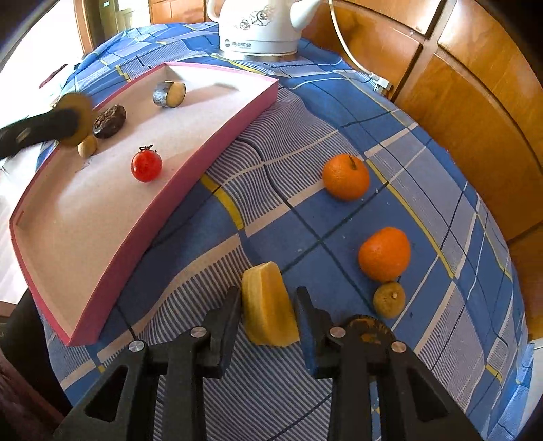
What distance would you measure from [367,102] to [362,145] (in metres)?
0.127

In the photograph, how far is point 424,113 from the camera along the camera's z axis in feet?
0.839

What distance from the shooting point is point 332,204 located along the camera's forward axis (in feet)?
0.552

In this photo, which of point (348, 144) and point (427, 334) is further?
point (348, 144)

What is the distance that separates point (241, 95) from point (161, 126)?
0.330 feet

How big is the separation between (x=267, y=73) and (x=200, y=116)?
0.135 meters

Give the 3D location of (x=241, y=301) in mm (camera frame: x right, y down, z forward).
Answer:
(-15, 36, 110)

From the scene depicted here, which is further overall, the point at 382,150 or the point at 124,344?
the point at 382,150

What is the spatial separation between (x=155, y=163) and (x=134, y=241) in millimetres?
65

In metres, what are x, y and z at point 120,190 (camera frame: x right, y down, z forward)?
(-0.127, -0.040, 0.143)

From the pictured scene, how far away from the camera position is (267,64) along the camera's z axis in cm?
26.1

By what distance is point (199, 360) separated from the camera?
0.065 m

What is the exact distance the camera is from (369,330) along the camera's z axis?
0.370 ft

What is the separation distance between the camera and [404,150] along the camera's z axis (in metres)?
0.216

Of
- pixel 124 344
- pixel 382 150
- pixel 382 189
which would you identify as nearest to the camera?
pixel 124 344

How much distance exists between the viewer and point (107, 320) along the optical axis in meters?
0.107

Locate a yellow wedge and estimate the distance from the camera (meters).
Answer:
(266, 305), 0.098 meters

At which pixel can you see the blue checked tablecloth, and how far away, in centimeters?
(292, 237), 15.2 centimeters

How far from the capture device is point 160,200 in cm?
11.7
